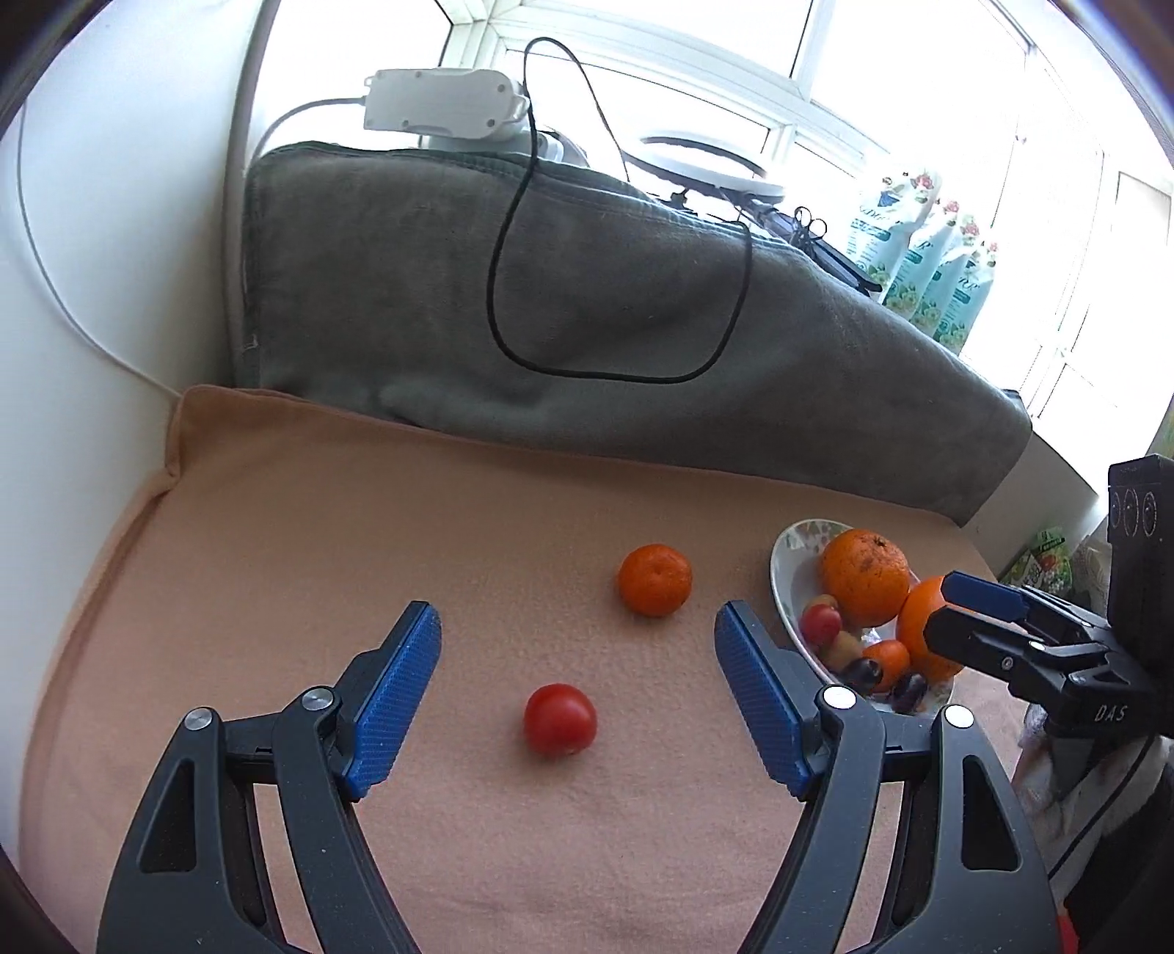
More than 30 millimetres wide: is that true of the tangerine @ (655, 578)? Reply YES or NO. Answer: YES
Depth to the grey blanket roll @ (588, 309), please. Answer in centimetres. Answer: 25.7 centimetres
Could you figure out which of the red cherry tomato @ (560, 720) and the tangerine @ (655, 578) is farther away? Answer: the tangerine
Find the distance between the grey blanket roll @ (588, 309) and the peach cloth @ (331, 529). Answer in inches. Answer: 7.8 inches
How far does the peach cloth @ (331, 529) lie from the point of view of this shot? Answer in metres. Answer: 0.230 metres
